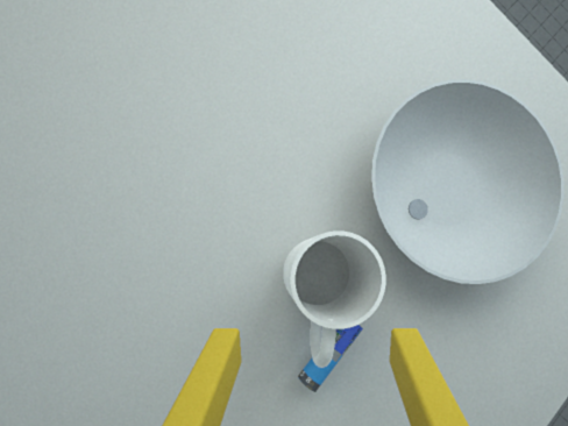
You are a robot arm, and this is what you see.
The distance from the bowl near column 468, row 180 to the coin near column 418, row 208 is 6 centimeters.
Measured point to point, the battery near column 318, row 375 and the mug near column 334, row 285 are 8 centimeters apart.
The real-world distance between the spot at column 346, row 90 and the spot at column 533, row 278 is approximately 27 centimeters.
Of the two, the bowl near column 468, row 180 and the battery near column 318, row 375, the one nearest the camera is the battery.
The estimated depth of the coin near column 418, row 208 from the camera is 33 centimeters.
In camera coordinates, the mug near column 334, row 285 has a depth of 32 centimeters.
In camera coordinates, the spot at column 437, row 50 has a depth of 36 centimeters.
